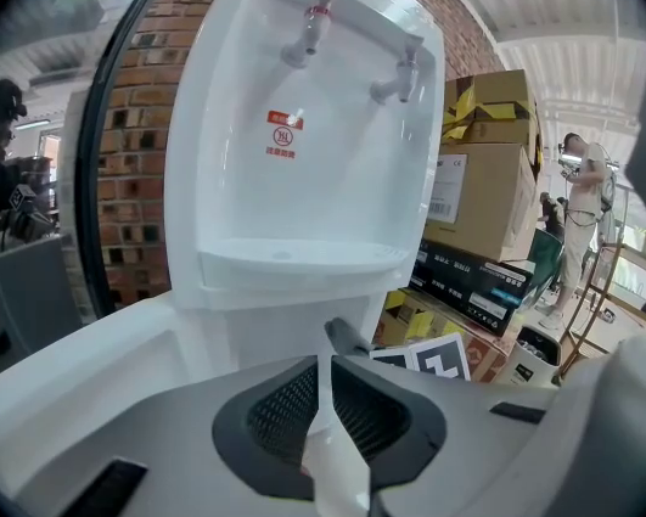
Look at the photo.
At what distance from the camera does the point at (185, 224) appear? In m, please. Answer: About 0.120 metres.
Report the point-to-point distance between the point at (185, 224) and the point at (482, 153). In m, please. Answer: About 0.482 metres.
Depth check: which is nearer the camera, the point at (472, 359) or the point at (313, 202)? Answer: The point at (313, 202).
